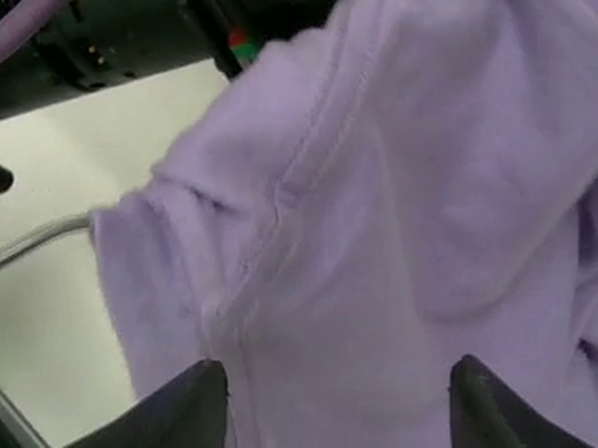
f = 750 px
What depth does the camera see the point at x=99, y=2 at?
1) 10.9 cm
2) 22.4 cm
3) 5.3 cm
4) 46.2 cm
2) 22.4 cm
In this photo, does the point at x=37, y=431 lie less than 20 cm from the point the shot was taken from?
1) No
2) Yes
1) No
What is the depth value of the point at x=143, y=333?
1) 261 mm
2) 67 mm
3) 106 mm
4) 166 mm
4) 166 mm
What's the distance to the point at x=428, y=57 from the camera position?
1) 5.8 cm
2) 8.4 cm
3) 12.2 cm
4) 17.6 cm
4) 17.6 cm
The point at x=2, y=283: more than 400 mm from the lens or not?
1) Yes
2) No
1) Yes
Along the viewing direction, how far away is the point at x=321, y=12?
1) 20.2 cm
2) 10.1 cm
1) 20.2 cm
